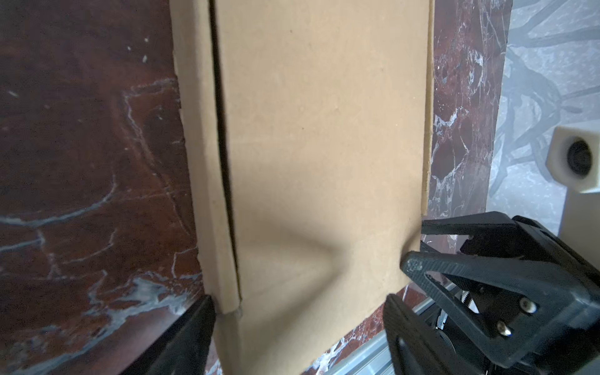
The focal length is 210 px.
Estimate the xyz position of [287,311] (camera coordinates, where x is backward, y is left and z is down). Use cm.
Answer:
(-10.2, 0.6, 5.6)

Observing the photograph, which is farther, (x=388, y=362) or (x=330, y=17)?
(x=388, y=362)

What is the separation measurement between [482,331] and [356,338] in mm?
115

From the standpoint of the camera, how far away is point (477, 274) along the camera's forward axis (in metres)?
0.126

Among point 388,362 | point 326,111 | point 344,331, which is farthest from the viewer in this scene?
point 388,362

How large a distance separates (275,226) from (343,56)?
0.275ft

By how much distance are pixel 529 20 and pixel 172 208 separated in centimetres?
80.7

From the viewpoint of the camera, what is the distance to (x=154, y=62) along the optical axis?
95mm

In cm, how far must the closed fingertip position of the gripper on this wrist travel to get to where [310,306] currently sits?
1.8

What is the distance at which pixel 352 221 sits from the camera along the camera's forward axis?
0.391 feet

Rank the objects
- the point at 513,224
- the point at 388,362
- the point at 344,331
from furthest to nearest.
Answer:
1. the point at 388,362
2. the point at 513,224
3. the point at 344,331

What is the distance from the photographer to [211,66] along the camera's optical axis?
75 millimetres

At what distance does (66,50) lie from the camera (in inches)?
3.10

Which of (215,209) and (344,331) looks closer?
(215,209)

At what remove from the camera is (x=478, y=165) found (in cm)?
43.1

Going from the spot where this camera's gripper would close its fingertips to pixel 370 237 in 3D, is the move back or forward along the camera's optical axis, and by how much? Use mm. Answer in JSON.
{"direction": "forward", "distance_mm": 35}

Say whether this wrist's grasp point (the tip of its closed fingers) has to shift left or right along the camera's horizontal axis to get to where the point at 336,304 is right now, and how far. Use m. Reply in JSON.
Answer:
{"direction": "right", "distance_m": 0.022}

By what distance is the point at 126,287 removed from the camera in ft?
0.316

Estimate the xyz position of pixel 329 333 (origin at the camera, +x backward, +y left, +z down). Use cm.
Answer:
(-12.0, -1.7, 7.8)

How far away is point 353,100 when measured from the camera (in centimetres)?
11.0

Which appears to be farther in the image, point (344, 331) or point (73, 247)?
point (344, 331)

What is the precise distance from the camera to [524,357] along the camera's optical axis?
5.08 inches

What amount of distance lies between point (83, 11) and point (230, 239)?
9.9 centimetres

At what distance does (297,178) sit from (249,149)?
0.083ft

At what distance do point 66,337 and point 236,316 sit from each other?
0.069 meters

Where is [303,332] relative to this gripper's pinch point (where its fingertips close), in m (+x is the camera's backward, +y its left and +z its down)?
(-0.015, -0.003, 0.020)

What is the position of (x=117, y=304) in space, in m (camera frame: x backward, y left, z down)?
(-0.095, 0.082, 0.050)
